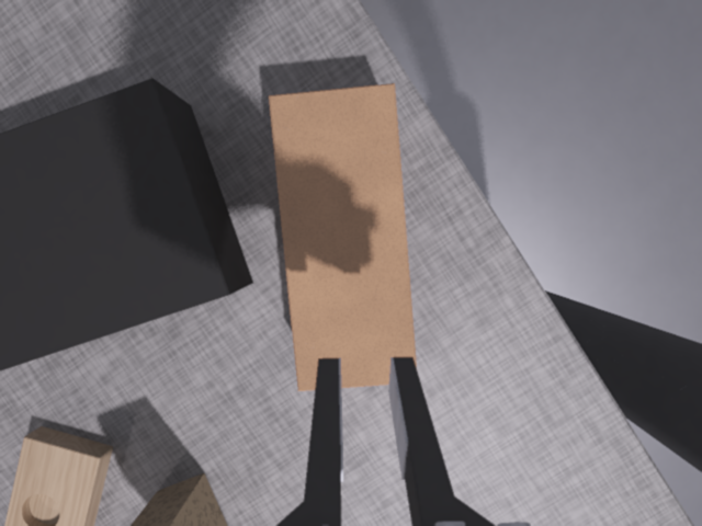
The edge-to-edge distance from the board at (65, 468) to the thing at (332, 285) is 137 millimetres.
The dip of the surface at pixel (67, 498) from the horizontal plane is 0 degrees.
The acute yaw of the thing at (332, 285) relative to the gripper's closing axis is 85 degrees.
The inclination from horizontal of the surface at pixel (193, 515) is 90 degrees.
